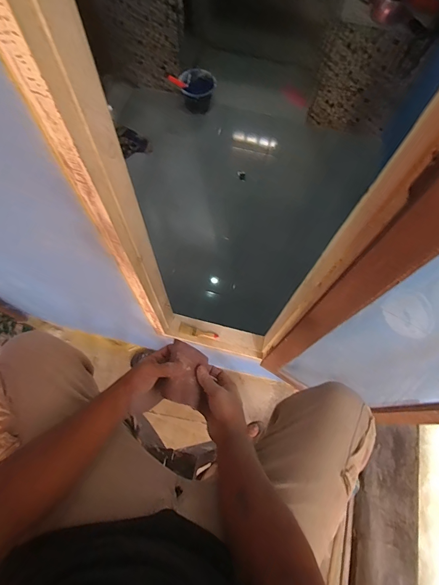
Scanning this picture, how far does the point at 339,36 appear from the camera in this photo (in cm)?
207.7

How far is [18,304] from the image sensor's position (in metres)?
1.570

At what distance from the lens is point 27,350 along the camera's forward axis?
598 mm

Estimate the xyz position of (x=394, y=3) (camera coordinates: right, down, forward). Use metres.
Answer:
(0.995, -1.642, 1.910)

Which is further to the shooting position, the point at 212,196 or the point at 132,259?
the point at 212,196

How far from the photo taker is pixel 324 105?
241.6 centimetres

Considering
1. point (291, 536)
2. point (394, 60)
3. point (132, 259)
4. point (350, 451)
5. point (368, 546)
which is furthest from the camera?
point (394, 60)

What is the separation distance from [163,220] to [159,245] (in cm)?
19.1

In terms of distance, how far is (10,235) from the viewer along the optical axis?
139.9 centimetres

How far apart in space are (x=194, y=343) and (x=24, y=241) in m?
0.844

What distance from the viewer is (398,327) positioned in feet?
6.488

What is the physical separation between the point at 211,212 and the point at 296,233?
690mm

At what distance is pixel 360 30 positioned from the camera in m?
2.028

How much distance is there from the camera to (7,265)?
1467 mm

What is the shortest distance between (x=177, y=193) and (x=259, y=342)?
1515mm

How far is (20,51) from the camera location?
14.66 inches

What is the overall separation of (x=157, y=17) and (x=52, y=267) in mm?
1893

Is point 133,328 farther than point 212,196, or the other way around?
point 212,196

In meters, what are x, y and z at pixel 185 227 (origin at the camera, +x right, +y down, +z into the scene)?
(-0.260, -0.498, 2.579)

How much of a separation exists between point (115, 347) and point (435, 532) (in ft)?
5.812

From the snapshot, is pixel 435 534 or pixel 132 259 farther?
pixel 435 534

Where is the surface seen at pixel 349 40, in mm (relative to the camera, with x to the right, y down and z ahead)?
(803, -1555, 2075)

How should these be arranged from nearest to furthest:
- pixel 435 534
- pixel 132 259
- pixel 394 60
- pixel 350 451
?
pixel 350 451 < pixel 132 259 < pixel 435 534 < pixel 394 60
